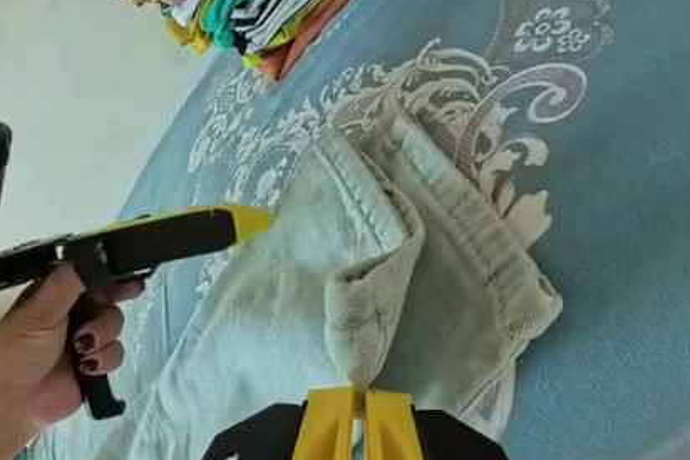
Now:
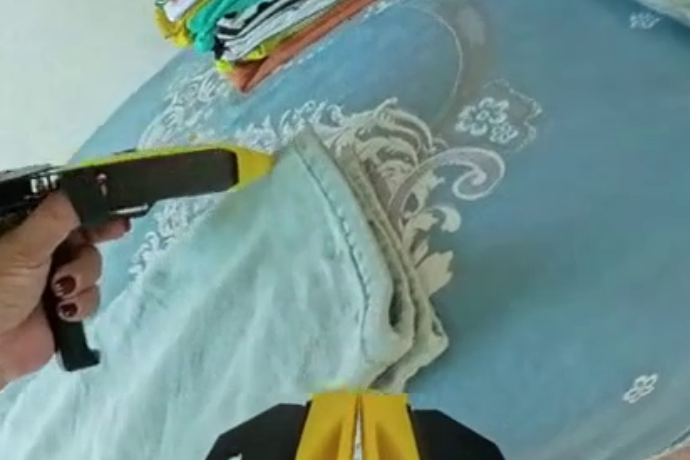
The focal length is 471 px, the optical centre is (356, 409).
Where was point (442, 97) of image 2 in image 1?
[490, 24]
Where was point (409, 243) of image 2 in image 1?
[490, 190]
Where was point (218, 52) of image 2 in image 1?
[241, 46]
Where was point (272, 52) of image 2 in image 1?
[297, 33]
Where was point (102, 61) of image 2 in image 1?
[139, 91]
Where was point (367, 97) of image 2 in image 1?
[406, 47]
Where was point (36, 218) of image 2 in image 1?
moved
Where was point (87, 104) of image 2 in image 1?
[136, 136]
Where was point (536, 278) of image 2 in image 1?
[659, 202]
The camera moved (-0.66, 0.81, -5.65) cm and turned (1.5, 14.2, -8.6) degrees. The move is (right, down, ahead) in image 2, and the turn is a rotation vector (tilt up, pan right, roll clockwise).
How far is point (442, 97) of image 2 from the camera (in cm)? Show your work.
Same point in image 1: (490, 24)
Lens distortion: too large to triangulate
Estimated depth ≈ 34.9 cm
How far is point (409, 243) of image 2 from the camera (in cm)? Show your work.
Same point in image 1: (490, 190)
Lens distortion: too large to triangulate
Estimated depth ≈ 30.9 cm
